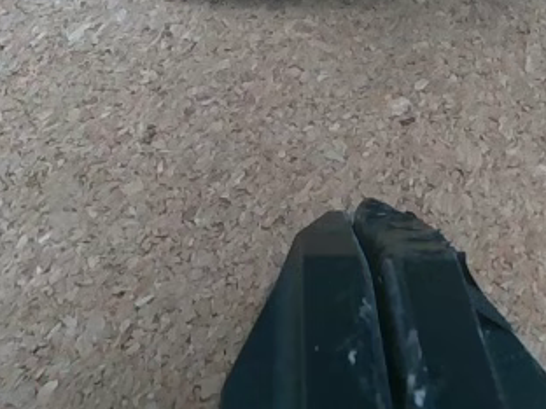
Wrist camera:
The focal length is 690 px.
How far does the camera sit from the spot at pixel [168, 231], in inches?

4.2

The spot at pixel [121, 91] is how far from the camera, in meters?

0.122

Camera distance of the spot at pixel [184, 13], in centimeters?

13.4

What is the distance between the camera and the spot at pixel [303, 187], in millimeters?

112

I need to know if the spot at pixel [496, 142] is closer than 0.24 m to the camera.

Yes.

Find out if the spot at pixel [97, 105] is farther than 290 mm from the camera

No.

